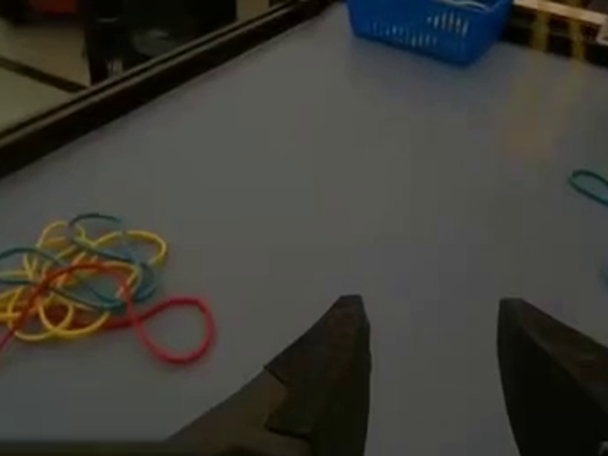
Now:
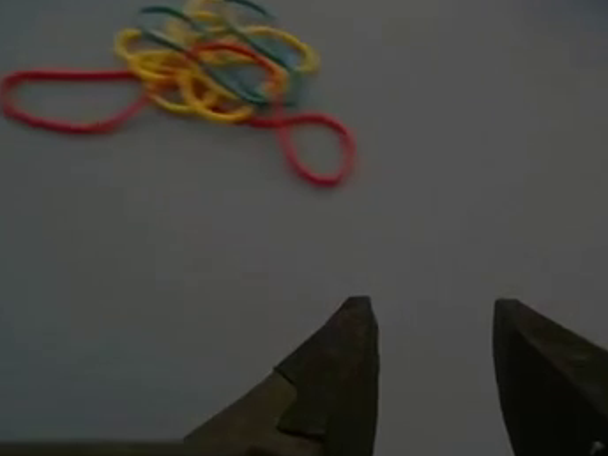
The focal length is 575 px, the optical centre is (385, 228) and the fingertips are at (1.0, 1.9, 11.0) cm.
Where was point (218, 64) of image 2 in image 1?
[71, 284]
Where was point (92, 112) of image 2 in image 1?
out of view
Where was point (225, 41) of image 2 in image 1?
[75, 261]
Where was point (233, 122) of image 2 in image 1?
[93, 333]
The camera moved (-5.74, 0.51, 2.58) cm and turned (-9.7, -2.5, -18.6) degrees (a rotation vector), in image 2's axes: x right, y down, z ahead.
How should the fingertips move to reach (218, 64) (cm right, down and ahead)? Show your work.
Match in image 1: (71, 284)
Lens distortion: small
With the camera's turn undone = (71, 284) rotated by (9.7, 2.5, 18.6) degrees = (113, 90)
Shift in x = 113 - 218 = -105 px
Pixels from centre = 113 - 385 = -272 px
Depth = (focal length · move right - pixels from centre · move ahead) / shift = (575 · (-5.74) - (-272) · 2.58) / (-105) = (-3300.5 - (-701.76)) / (-105) = -2598.74 / (-105) = 24.7 cm
Right of the camera = (x - centre x) · depth / focal length = (218 - 385) · 24.7 / 575 = -7.2 cm
Down from the camera = (y - centre y) · depth / focal length = (64 - 228) · 24.7 / 575 = -7.0 cm
From the fingertips = (right, down, depth) - fingertips = (-7.2, -7.0, 24.7) - (1.0, 1.9, 11.0) = (-8.2, -8.9, 13.7) cm
Between the fingers? no
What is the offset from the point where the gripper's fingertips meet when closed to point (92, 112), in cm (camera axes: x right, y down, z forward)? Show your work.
Match in image 1: out of view, so can't triangulate
Depth ≈ 21.6 cm
Right of the camera = (x - centre x) · depth / focal length = (92 - 385) · 21.6 / 575 = -11.0 cm
Down from the camera = (y - centre y) · depth / focal length = (112 - 228) · 21.6 / 575 = -4.4 cm
From the fingertips = (right, down, depth) - fingertips = (-11.0, -4.4, 21.6) - (1.0, 1.9, 11.0) = (-12.0, -6.3, 10.6) cm
Between the fingers? no
